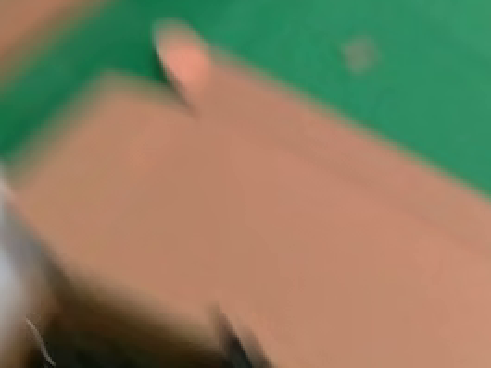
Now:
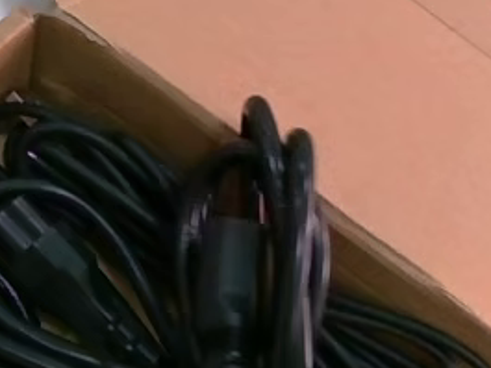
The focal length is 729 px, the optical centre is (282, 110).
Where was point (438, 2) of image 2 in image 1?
[354, 171]
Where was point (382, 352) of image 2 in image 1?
out of view
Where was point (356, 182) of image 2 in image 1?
[312, 354]
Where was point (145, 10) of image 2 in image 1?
[129, 247]
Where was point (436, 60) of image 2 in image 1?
[360, 225]
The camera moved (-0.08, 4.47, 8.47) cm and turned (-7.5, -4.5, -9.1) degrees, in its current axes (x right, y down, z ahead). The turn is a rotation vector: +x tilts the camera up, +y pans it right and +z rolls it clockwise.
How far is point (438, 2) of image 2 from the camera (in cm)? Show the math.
In image 1: (354, 171)
Lens distortion: small
Corrected for the turn = (354, 171) rotated by (7.5, 4.5, 9.1) degrees = (409, 91)
Parallax in y = 91 - 2 = 89 px
Pixels from centre = 91 - 110 = -19 px
Depth = (focal length * move down - pixels from centre * move ahead) / parallax = (729 * 4.47 - (-19) * 8.47) / 89 = (3258.63 - (-160.93)) / 89 = 3419.56 / 89 = 38.4 cm
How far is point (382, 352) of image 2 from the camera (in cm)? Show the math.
In image 1: out of view, so can't triangulate
Depth: about 24.7 cm
